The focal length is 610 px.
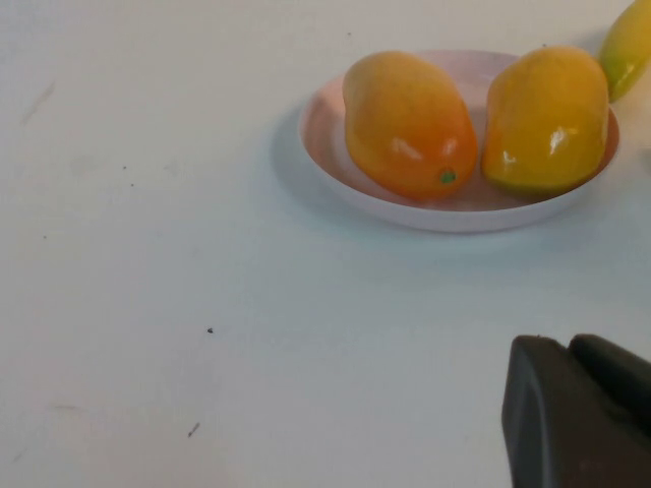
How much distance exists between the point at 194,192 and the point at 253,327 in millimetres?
117

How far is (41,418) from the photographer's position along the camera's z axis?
0.848ft

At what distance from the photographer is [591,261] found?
0.988ft

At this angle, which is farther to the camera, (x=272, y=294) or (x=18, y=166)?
(x=18, y=166)

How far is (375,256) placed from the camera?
1.033 ft

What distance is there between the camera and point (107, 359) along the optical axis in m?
0.28

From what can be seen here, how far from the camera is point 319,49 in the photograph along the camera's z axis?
1.626 ft

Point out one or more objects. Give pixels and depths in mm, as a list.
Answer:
- pink plate (326, 153): 370 mm

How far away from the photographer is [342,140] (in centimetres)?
38.2

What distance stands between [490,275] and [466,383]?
0.216 feet

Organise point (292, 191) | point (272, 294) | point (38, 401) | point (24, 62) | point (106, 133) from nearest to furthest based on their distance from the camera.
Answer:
point (38, 401) → point (272, 294) → point (292, 191) → point (106, 133) → point (24, 62)

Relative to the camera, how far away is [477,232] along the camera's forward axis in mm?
323

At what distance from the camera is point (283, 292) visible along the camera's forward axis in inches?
11.85

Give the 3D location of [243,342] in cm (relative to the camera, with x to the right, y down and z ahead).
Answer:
(-3.6, 4.1, 28.0)

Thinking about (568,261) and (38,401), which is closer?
(38,401)

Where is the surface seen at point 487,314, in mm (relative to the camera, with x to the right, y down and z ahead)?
(76, 29, 281)

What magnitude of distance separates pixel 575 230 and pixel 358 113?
0.416 feet

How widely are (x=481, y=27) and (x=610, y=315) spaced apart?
0.31m
